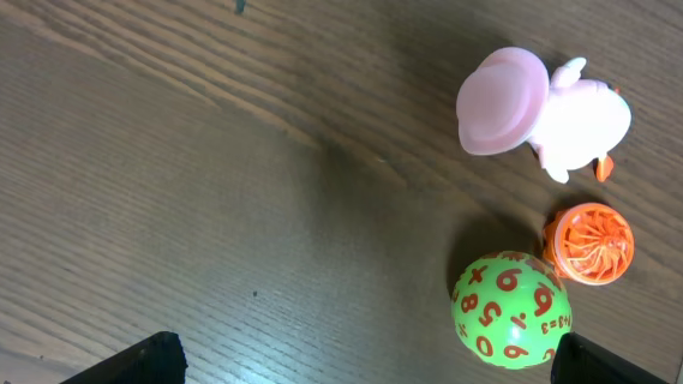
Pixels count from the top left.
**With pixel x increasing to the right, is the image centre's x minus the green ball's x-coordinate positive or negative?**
Negative

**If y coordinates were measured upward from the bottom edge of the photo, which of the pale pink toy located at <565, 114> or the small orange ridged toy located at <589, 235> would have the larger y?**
The pale pink toy

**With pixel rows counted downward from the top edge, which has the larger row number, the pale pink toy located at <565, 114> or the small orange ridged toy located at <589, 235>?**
The small orange ridged toy

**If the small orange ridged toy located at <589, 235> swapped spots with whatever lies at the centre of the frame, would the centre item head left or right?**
Right

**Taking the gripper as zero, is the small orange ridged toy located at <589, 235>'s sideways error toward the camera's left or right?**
Right

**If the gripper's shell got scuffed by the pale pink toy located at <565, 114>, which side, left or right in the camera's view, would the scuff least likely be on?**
Left

